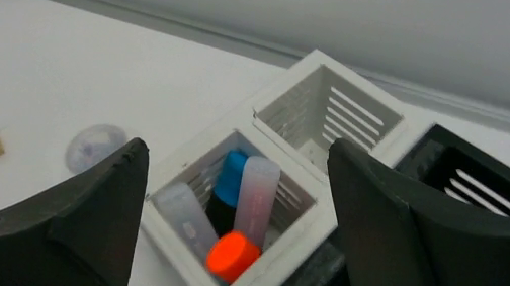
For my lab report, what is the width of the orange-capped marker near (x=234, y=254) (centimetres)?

2.7cm.

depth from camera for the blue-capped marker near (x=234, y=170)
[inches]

10.8in.

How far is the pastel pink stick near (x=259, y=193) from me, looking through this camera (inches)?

9.9in.

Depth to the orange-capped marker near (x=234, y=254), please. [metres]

0.219m.

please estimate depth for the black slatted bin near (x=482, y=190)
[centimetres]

26.0cm.

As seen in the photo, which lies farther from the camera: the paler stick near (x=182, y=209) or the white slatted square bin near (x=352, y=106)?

The white slatted square bin.

